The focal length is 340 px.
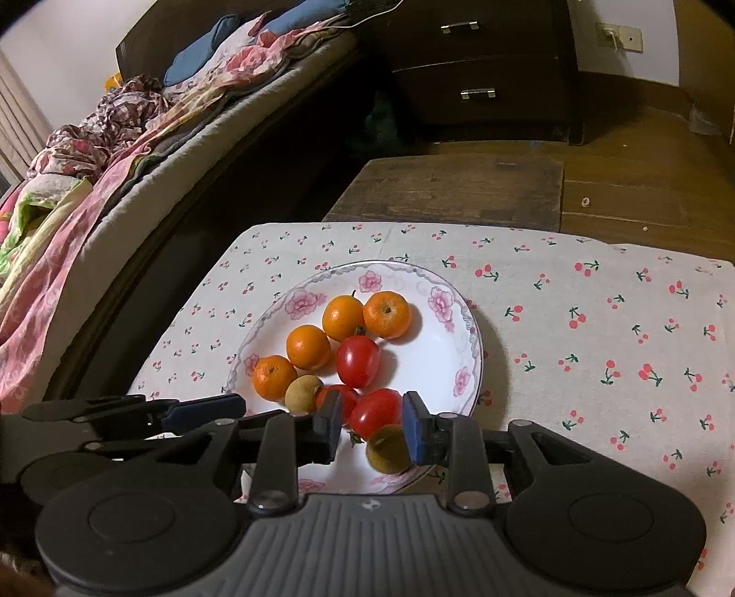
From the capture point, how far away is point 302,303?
28.4cm

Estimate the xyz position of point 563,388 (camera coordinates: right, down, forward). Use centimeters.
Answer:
(12.2, 4.4, 19.0)

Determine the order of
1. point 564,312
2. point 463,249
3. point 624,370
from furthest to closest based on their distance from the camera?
point 463,249 > point 564,312 > point 624,370

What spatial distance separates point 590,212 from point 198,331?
75.4 centimetres

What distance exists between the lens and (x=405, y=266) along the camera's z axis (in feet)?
0.836

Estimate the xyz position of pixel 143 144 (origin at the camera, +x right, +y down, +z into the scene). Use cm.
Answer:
(-36.1, -27.7, 40.0)

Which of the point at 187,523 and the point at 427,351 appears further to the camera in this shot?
the point at 427,351

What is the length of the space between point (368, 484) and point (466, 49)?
0.929m

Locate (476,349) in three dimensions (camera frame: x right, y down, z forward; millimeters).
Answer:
(62, 18, 193)

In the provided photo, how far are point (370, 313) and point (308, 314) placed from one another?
6.9 centimetres

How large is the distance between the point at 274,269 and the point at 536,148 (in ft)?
2.675

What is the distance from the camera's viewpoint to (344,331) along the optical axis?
0.807ft

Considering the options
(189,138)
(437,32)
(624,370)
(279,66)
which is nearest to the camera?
(624,370)

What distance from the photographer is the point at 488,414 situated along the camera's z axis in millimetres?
201

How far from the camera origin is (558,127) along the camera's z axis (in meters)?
0.729

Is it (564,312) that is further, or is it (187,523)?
(564,312)

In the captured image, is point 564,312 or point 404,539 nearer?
point 404,539

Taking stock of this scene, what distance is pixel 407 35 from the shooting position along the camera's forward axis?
2.135ft

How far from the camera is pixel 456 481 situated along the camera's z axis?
0.063 m

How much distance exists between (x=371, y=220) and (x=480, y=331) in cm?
20.4

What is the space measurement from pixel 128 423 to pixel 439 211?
1.105 feet

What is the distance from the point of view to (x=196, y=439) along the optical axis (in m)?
0.078

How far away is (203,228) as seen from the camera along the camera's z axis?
1.510 feet
